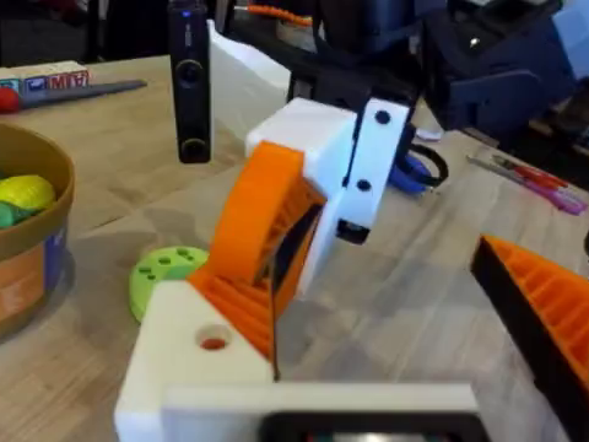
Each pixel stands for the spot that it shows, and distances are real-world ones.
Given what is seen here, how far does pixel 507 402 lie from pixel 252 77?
33.0 cm

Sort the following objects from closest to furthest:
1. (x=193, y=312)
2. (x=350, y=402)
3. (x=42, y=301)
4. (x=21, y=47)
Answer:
(x=350, y=402) → (x=193, y=312) → (x=42, y=301) → (x=21, y=47)

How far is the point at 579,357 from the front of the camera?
0.379 ft

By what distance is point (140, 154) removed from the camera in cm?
51.2

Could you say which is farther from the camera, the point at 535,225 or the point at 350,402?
the point at 535,225

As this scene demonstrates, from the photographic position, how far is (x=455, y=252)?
0.55 m

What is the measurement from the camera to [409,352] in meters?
0.39

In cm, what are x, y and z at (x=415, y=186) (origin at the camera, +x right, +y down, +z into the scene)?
(16.2, -4.7, 61.2)

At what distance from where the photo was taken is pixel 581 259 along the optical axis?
62.7 cm

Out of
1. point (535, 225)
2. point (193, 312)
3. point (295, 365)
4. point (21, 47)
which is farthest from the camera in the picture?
point (21, 47)

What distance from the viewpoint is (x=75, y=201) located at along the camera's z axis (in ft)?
1.35

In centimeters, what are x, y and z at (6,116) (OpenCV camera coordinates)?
(-32.7, -11.9, 49.3)

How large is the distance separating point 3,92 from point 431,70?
456mm

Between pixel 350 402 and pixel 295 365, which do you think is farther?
pixel 295 365

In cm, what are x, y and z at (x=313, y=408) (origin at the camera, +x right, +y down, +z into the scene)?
(0.4, 3.7, 8.8)

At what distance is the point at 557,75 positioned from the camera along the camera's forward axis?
0.28 metres

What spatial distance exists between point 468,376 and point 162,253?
0.28 m

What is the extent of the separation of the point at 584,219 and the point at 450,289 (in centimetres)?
40.8

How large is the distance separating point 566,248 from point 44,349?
25.57 inches

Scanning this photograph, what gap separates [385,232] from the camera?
0.54 m

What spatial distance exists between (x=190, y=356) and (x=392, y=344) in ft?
1.02

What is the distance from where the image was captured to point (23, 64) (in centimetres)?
237.7

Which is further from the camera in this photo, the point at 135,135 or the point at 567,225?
the point at 567,225
